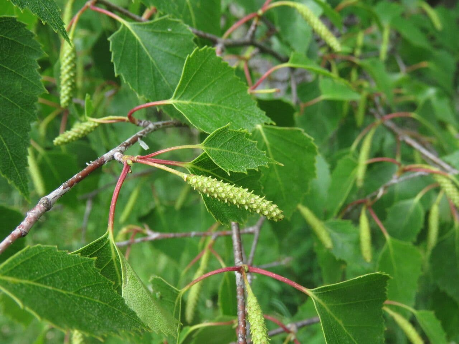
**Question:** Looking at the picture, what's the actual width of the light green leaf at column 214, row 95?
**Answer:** About 1.7 cm.

